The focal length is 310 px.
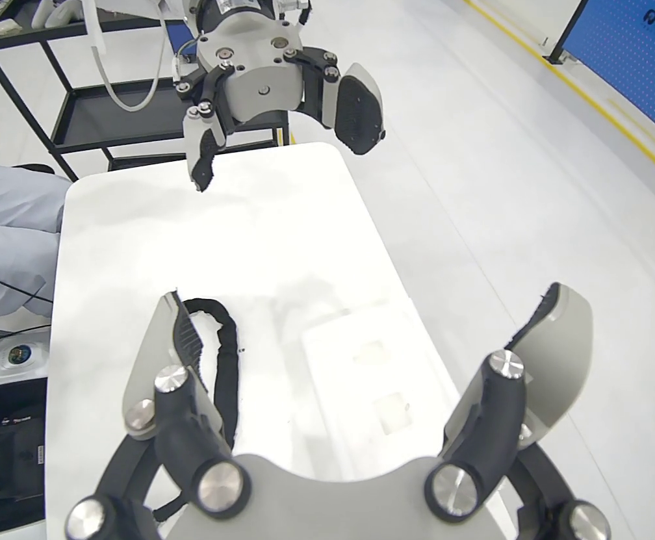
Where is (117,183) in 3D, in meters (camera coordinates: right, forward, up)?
(-0.447, 0.668, 0.184)

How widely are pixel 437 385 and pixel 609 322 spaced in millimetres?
1319

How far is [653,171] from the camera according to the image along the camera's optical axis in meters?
1.798

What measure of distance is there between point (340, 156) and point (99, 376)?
2.112 feet

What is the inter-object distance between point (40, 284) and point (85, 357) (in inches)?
13.12

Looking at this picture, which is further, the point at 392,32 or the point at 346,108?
the point at 392,32

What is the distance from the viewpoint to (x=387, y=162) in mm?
1656

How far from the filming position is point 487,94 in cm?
210.6

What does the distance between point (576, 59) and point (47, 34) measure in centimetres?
361.8

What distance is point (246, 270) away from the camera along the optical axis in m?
0.584

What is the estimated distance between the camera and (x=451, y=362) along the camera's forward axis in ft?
3.645

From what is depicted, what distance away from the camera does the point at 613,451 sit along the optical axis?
95.1cm

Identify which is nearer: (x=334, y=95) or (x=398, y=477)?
(x=398, y=477)

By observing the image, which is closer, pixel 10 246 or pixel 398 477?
pixel 398 477

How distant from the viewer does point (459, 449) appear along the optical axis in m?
0.065

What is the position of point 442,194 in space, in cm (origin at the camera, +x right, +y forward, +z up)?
(58.6, 155.6, 39.4)

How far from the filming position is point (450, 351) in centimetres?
113.1
